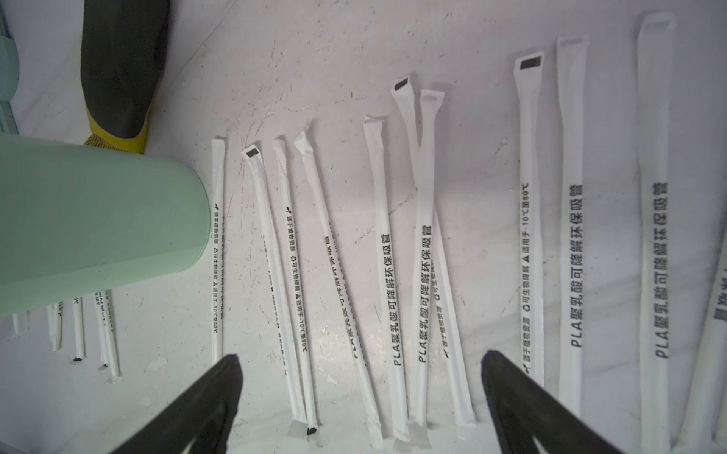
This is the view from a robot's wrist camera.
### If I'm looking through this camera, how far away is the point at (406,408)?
0.188 meters

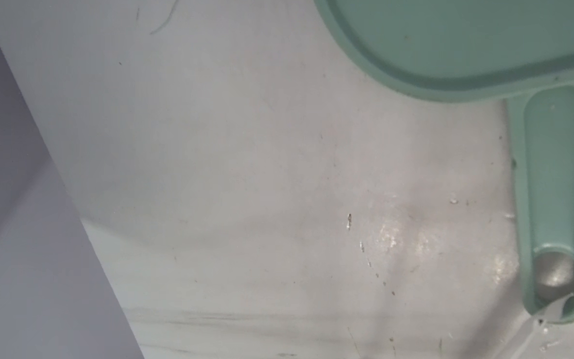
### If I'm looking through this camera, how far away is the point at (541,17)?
0.073 meters

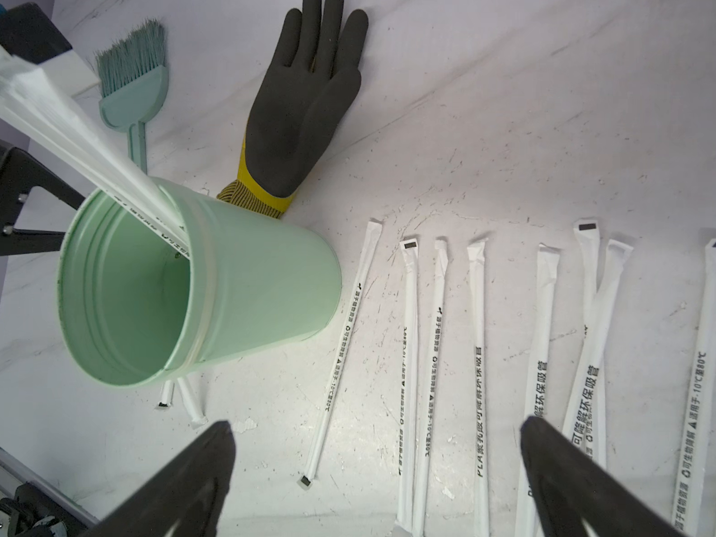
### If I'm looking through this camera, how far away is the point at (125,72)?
0.413 meters

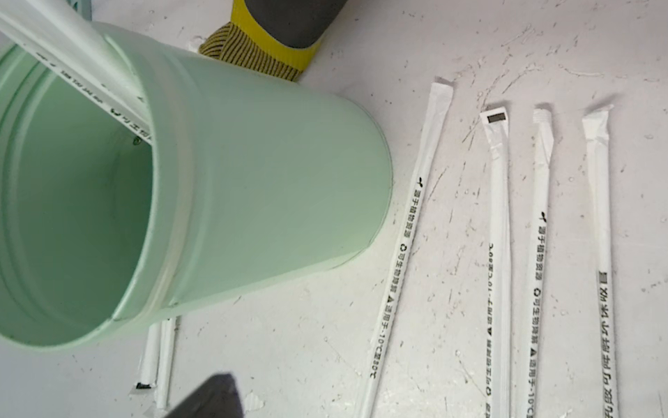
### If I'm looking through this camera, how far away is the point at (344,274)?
0.307 meters

